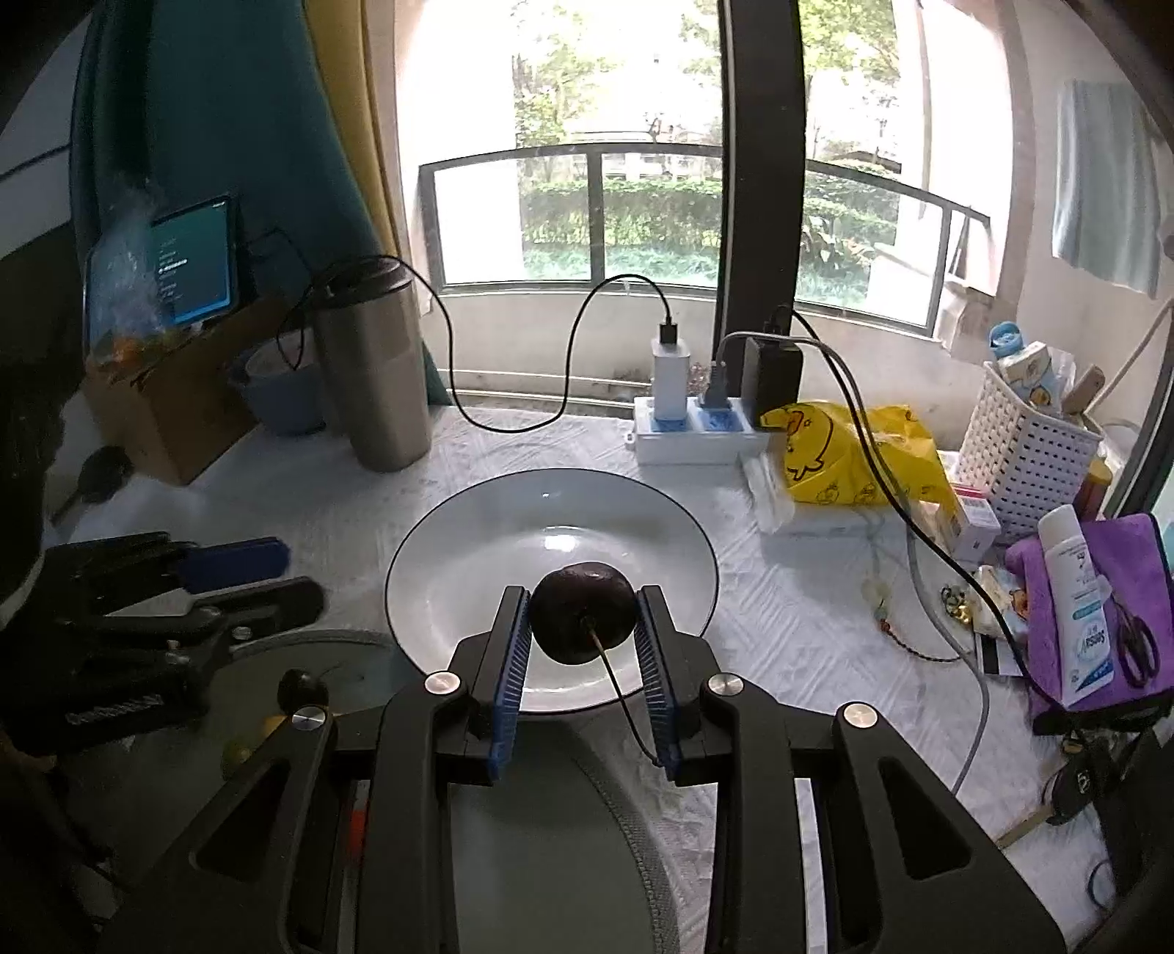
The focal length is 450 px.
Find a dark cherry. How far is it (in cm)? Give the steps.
Pixel: (581, 612)
Edges: (561, 568), (603, 651)
Span in the image = sqrt((603 - 561)^2 + (651 - 568)^2) = 93 px
Real span ≈ 2.4 cm
Depth = focal length * real span / span in the image = 450 * 2.4 / 93 = 11.6 cm
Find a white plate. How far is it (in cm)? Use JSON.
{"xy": [470, 514], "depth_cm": 28.6}
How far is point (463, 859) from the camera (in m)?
0.132
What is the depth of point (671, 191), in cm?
149.8
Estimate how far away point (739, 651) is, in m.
0.215
